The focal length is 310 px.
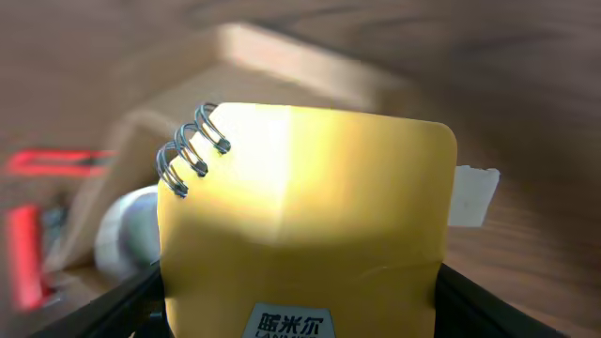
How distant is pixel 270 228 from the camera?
0.254ft

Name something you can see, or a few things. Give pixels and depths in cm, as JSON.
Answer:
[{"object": "yellow spiral notebook", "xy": [305, 225], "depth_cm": 7.7}]

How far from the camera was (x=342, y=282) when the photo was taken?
79 mm

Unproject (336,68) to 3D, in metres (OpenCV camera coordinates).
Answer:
(0.042, -0.108, 0.329)

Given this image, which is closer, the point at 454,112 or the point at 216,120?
the point at 216,120

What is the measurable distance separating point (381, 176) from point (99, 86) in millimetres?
403

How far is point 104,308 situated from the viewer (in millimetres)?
68

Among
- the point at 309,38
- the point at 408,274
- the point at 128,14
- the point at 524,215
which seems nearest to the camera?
the point at 408,274

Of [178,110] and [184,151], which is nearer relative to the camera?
[184,151]

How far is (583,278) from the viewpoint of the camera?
26.5 cm

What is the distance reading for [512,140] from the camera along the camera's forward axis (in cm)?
29.2

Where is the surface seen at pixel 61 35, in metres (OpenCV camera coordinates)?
(-0.303, -0.170, 0.387)

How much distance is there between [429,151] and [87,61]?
436mm

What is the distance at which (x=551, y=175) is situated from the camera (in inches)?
11.12

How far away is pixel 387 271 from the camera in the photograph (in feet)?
0.26

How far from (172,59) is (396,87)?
0.26 m

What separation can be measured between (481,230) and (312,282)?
0.874 feet

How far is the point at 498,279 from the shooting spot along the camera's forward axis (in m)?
0.27
